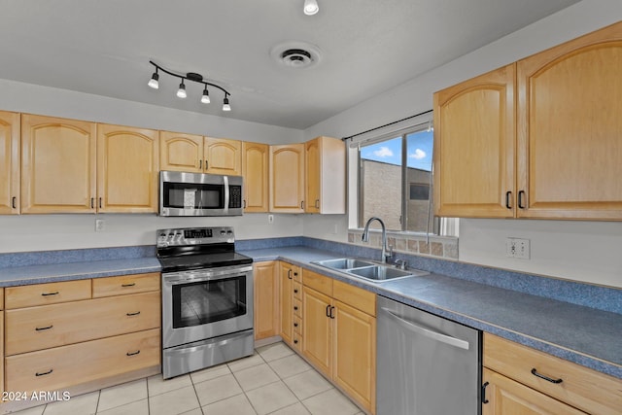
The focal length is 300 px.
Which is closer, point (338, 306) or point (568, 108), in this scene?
point (568, 108)

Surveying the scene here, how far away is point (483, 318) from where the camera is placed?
4.29 ft

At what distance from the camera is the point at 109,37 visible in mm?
1798

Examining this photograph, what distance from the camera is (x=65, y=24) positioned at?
1.68 metres

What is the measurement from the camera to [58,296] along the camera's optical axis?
212cm

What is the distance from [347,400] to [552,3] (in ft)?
8.75

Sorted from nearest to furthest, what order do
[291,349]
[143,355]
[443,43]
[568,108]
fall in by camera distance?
[568,108]
[443,43]
[143,355]
[291,349]

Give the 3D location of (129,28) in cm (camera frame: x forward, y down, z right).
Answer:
(171, -103, -104)

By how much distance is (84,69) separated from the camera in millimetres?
2209

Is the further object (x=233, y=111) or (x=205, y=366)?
(x=233, y=111)

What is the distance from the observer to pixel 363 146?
2.96 m

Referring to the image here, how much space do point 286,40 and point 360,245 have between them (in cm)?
186

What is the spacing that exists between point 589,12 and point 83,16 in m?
2.60

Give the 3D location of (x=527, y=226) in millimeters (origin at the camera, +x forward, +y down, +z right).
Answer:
(1687, 110, 1222)

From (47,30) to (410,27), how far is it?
2103mm

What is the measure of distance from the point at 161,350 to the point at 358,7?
2789mm

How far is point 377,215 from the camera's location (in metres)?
2.91

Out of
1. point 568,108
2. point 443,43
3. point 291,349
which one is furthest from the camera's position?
point 291,349

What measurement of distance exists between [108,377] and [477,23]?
345 centimetres

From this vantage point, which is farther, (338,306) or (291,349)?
(291,349)

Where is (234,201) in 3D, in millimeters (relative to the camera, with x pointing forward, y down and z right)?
(3018, -59, -772)

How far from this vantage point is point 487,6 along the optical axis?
1527 millimetres

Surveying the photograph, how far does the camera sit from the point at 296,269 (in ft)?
9.02
